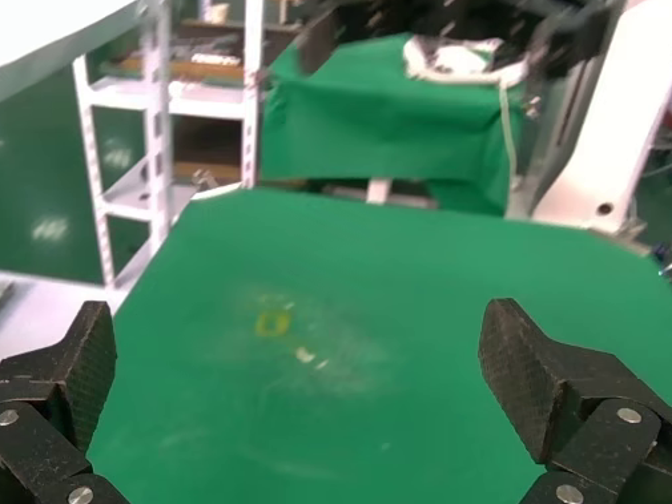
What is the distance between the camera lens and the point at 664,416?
11.3 cm

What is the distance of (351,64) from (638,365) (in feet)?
3.489

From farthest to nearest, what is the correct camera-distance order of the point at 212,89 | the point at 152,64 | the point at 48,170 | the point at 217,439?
the point at 48,170, the point at 212,89, the point at 152,64, the point at 217,439

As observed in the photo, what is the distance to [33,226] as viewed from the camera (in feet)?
7.201

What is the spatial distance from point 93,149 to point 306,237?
1039 mm

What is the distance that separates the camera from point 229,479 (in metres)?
0.424

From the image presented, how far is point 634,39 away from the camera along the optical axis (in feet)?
6.018

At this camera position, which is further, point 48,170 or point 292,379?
point 48,170

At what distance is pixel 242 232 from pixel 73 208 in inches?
75.25

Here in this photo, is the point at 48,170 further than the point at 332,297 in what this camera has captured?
Yes

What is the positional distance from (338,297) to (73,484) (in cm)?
55.2

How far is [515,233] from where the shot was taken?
800 millimetres

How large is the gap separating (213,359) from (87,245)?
1819mm

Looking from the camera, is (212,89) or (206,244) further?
(212,89)

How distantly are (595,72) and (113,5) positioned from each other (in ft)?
5.599

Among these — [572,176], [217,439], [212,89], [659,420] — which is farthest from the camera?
[572,176]

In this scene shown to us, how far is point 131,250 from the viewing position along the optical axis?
2.047 metres

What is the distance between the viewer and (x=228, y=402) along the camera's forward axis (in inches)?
19.15

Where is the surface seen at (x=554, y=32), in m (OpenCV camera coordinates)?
(0.097, -0.099, 0.281)

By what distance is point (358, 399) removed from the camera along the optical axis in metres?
0.512

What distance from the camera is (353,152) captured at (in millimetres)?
1473

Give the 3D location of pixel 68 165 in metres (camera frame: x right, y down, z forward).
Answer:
(-1.280, -0.418, 2.646)

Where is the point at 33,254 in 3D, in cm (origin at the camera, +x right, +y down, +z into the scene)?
(-113.5, 0.7, 204.6)
